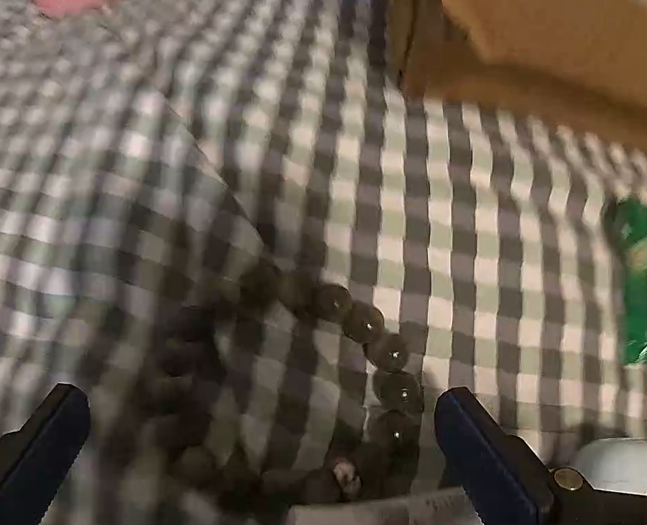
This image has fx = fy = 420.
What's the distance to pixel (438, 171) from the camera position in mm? 159
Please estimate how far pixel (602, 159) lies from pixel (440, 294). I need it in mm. 129
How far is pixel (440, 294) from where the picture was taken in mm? 136
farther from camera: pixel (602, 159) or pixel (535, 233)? pixel (602, 159)
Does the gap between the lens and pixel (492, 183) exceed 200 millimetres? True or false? false
